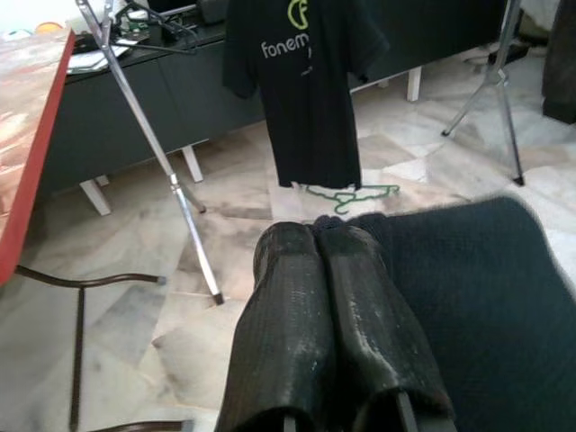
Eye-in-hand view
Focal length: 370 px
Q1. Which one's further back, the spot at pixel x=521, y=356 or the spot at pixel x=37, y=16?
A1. The spot at pixel x=37, y=16.

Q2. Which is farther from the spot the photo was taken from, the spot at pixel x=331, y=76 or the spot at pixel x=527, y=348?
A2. The spot at pixel x=331, y=76.

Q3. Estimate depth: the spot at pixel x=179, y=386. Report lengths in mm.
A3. 858 mm.

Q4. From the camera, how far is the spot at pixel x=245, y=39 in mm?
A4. 914 mm.

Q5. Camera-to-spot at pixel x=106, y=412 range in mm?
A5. 835 mm.

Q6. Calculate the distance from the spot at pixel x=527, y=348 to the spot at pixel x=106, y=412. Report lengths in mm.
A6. 981 mm.

